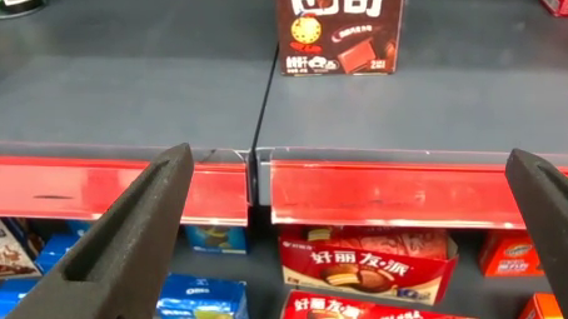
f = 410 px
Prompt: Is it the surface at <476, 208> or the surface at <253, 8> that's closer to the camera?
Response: the surface at <476, 208>

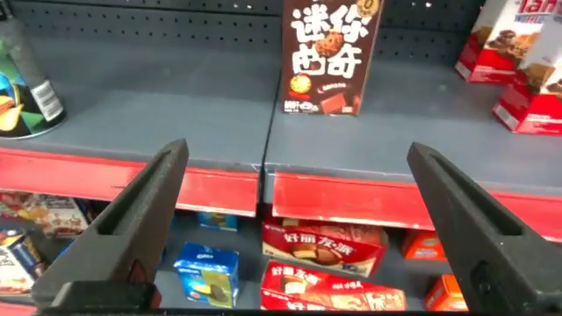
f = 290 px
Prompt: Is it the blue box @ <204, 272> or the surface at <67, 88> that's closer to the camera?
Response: the surface at <67, 88>

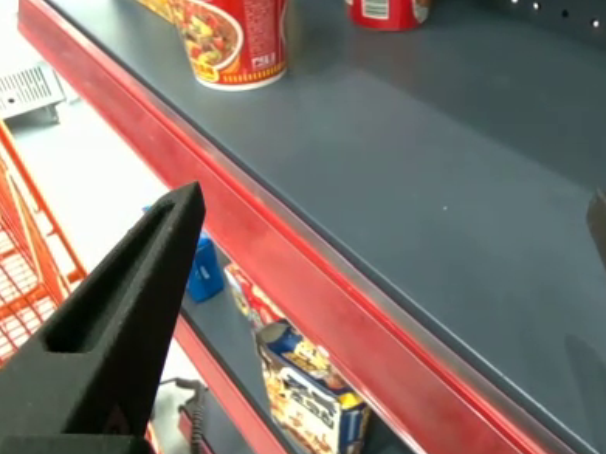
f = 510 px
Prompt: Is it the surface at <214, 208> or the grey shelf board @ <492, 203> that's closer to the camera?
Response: the grey shelf board @ <492, 203>

